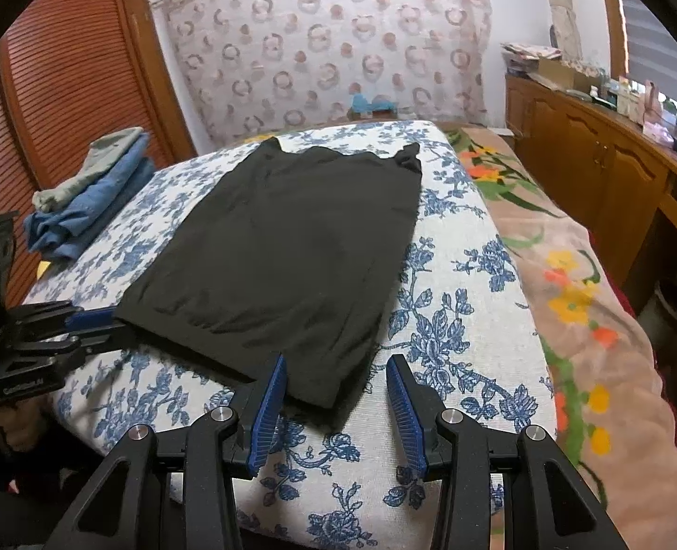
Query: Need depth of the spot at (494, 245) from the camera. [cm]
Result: 18.2
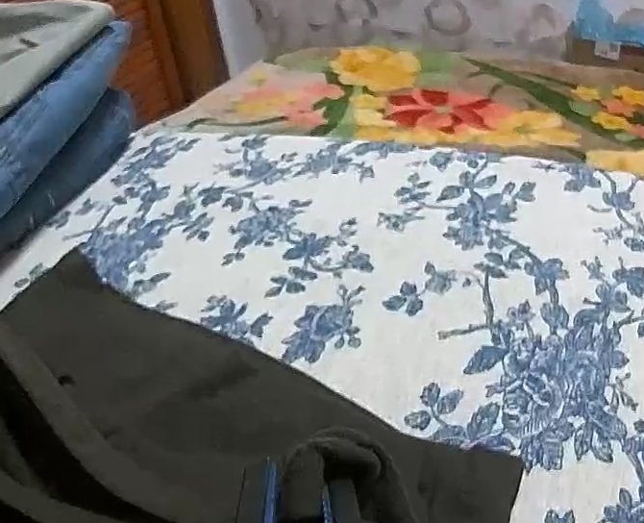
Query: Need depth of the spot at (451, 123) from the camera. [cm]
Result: 104.1
